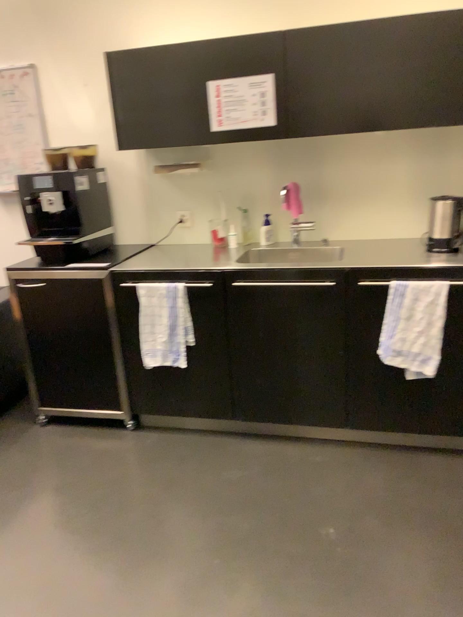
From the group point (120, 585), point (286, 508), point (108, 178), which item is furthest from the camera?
point (108, 178)

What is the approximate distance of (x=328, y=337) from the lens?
2309 millimetres

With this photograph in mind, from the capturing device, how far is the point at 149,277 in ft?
7.84

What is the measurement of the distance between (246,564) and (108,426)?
1.22 meters

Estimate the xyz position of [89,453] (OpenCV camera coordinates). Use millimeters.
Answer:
(-705, 757, 2555)

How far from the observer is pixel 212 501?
215 cm

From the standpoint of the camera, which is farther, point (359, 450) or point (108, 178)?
point (108, 178)

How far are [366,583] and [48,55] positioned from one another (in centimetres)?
295

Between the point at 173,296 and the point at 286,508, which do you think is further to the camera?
the point at 173,296

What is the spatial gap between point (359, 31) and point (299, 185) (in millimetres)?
806

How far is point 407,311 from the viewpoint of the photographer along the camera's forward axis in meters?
2.16

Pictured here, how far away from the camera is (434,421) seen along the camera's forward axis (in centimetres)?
232

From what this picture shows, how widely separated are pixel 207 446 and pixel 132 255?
1.22m

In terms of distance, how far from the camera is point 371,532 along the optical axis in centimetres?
191

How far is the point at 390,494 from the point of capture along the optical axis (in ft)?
6.95

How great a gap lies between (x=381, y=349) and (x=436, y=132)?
1.14m

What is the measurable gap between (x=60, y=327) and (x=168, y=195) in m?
0.95

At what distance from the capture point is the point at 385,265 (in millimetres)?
2666

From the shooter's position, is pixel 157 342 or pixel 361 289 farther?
pixel 157 342

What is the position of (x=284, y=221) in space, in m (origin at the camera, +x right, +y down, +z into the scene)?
(0.30, -0.44, 2.80)

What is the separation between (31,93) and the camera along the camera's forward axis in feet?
9.56

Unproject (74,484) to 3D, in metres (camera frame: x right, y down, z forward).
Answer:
(-0.70, 0.83, 2.31)

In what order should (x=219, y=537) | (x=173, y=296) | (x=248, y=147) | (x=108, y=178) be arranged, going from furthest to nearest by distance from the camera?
1. (x=108, y=178)
2. (x=248, y=147)
3. (x=173, y=296)
4. (x=219, y=537)
